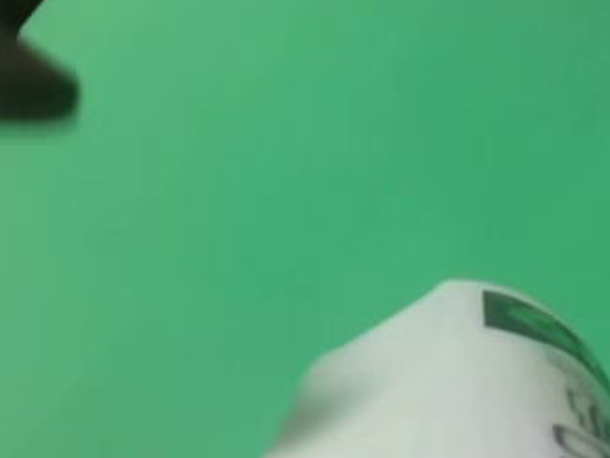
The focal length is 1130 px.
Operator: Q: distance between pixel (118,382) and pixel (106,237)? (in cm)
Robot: 8.4cm
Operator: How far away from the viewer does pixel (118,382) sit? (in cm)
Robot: 55.3cm
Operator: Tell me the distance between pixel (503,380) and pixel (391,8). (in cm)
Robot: 42.8cm
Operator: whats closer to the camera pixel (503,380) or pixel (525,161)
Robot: pixel (503,380)
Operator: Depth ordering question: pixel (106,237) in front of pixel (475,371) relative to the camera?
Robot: no
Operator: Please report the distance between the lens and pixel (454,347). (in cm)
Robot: 14.9cm
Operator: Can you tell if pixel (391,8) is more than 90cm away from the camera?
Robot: no
